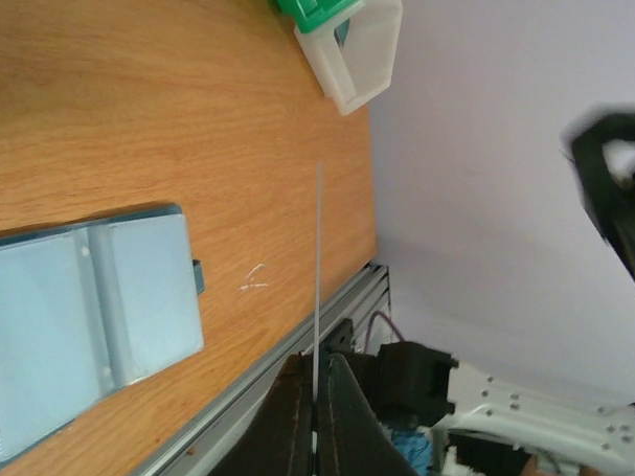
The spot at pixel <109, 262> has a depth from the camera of 22.8 cm.
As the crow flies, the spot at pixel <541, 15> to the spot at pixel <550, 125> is 15.4 cm.
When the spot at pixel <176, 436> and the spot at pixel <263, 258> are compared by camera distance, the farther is the spot at pixel <263, 258>.
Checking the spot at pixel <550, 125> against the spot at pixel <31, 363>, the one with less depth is the spot at pixel <31, 363>.
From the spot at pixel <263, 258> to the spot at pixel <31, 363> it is 22.0 cm.
